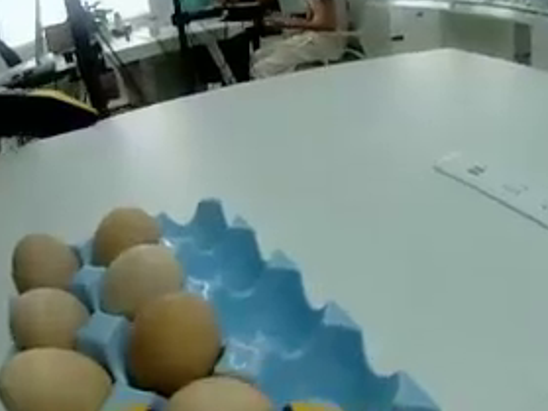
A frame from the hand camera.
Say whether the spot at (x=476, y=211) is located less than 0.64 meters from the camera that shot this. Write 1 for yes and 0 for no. 1
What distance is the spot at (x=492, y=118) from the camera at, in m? 0.461 meters or so.
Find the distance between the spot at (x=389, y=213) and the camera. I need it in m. I'd estimate 0.295 meters.
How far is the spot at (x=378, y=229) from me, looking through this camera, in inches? Around 11.0 inches.
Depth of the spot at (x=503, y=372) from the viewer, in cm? Its depth is about 16.4 centimeters.
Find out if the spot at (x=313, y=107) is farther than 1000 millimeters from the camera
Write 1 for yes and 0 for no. 0
